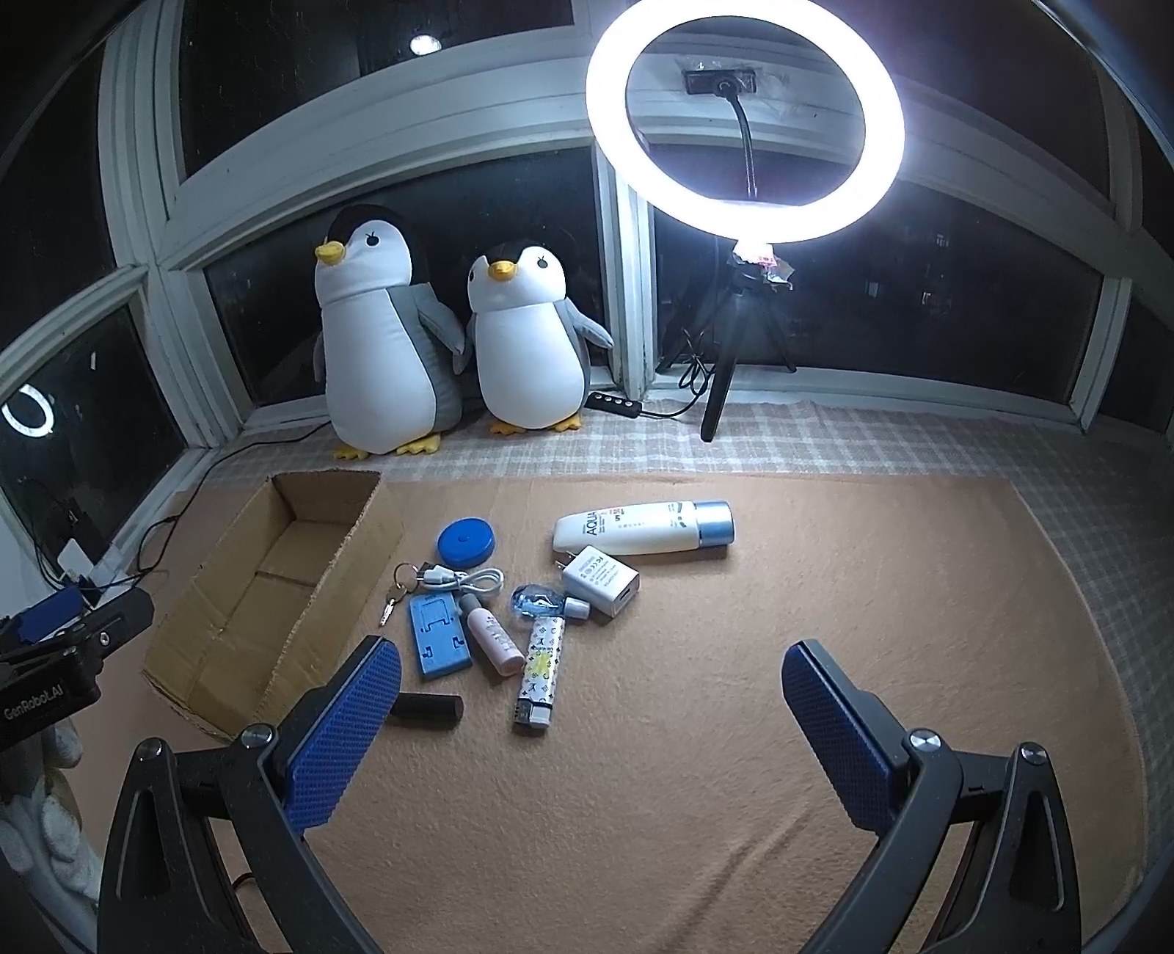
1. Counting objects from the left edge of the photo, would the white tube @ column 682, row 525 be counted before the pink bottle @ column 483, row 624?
No.
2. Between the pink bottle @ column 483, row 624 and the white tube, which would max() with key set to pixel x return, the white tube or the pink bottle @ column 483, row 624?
The white tube.
